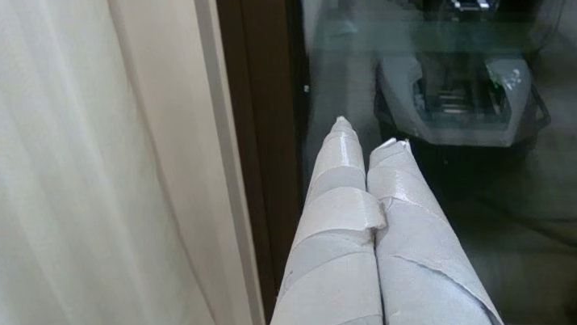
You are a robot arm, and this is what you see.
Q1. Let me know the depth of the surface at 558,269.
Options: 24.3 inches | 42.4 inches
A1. 42.4 inches

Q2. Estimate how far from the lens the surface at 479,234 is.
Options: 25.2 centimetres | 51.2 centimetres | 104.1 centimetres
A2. 104.1 centimetres

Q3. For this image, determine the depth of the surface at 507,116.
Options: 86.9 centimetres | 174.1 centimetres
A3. 86.9 centimetres

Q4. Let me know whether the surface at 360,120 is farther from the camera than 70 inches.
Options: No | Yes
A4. No

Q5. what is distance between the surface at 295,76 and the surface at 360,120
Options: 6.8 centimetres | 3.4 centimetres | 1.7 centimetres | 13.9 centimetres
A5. 13.9 centimetres

